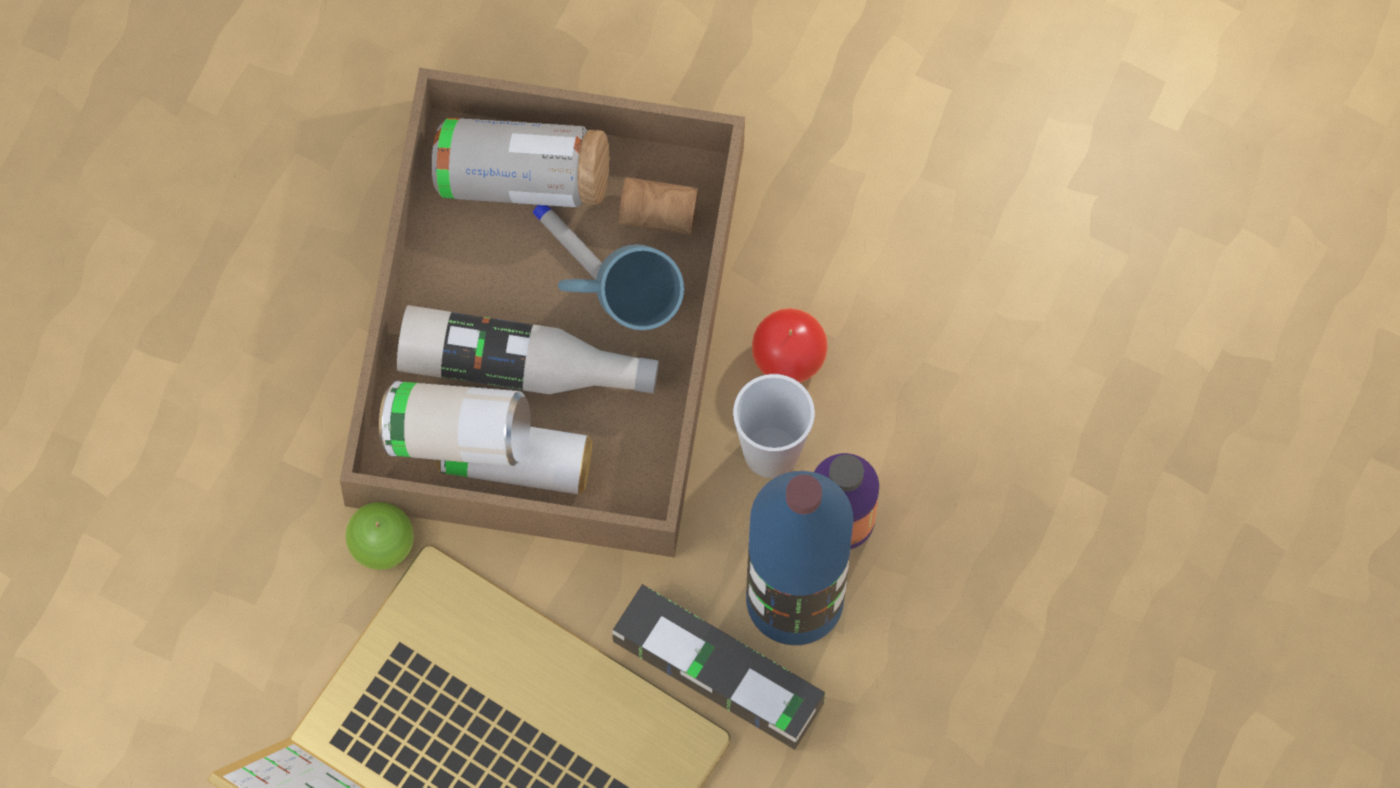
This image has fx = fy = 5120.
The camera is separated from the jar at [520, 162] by 15.1 ft.
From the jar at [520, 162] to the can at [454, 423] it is 0.9 ft.
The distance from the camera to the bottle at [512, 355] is 15.0 ft.
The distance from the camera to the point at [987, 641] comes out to 14.9 ft.
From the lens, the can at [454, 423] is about 14.7 ft away.
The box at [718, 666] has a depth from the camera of 14.8 ft.
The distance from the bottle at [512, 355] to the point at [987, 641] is 1.6 ft.
